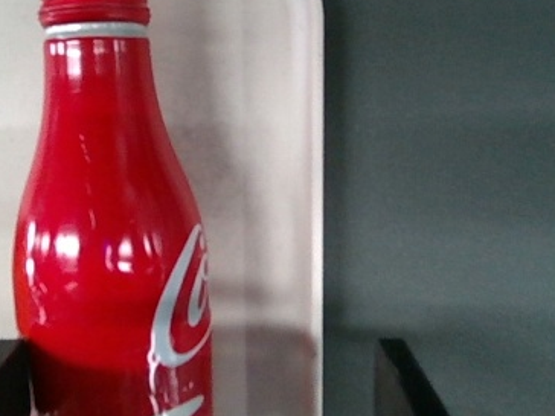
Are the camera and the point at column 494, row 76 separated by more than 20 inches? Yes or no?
No.
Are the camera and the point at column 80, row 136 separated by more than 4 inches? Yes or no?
Yes.
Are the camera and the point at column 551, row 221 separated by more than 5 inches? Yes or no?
Yes.
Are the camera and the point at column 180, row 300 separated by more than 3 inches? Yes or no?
Yes.
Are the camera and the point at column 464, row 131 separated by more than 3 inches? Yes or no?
Yes.
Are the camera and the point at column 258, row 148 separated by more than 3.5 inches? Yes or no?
Yes.
